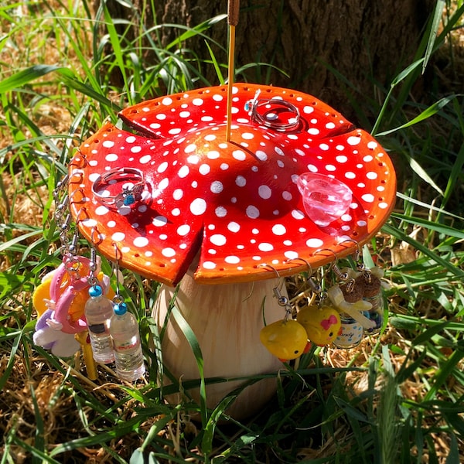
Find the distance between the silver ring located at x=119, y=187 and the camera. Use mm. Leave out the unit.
352
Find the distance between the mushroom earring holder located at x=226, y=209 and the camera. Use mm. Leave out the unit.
340
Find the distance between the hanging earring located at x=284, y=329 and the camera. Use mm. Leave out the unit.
349
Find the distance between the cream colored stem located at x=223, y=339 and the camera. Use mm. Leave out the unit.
377
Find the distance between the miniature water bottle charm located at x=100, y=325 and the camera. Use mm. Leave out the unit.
352
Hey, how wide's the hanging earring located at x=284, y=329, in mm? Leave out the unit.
17
